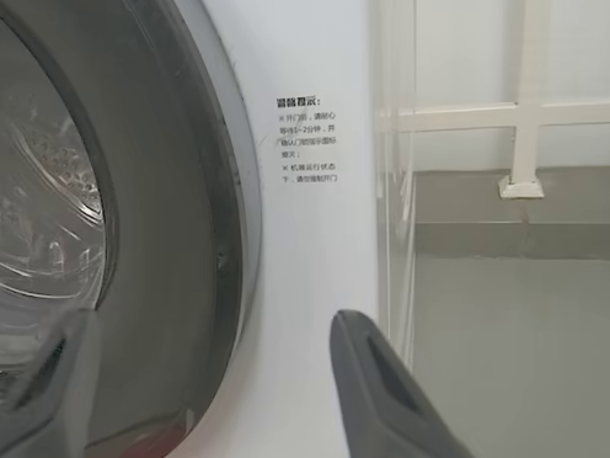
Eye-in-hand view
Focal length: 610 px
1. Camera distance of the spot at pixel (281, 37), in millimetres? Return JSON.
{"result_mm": 275}
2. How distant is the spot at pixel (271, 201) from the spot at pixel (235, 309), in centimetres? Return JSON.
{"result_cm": 5.9}
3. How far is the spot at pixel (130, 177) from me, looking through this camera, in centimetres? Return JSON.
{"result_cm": 27.9}
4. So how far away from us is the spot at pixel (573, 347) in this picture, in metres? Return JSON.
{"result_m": 0.855}
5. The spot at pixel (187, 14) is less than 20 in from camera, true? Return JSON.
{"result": true}
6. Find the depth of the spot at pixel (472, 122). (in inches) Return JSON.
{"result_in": 40.3}
